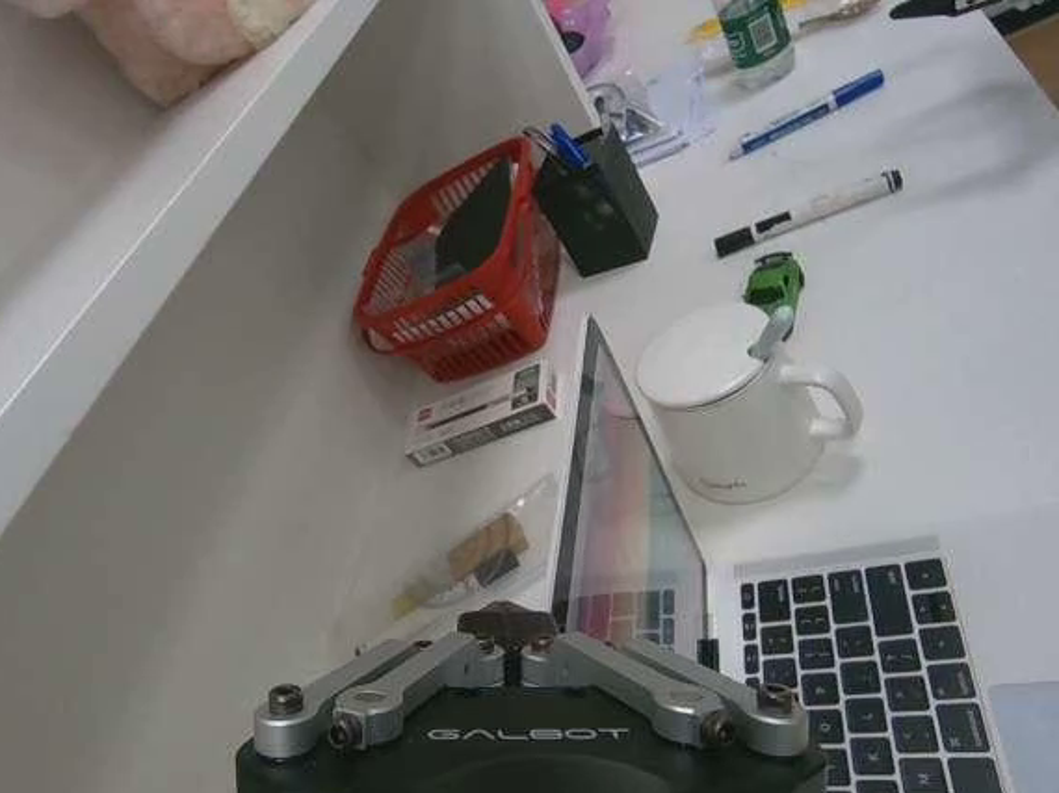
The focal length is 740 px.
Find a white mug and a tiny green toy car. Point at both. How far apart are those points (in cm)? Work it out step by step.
White mug: pixel (747, 431), depth ≈ 42.1 cm
Tiny green toy car: pixel (775, 283), depth ≈ 54.4 cm
Offset in the image plane ≈ 13.4 cm
Depth offset = 54.4 - 42.1 = 12.3 cm
Straight-line distance = sqrt(offset in the image plane^2 + depth offset^2) = sqrt(13.4^2 + 12.3^2) = 18.2 cm
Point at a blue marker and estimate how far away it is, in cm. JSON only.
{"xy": [842, 97], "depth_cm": 67.4}
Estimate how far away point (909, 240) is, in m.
0.528
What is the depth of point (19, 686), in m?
0.397
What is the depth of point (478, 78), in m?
0.740
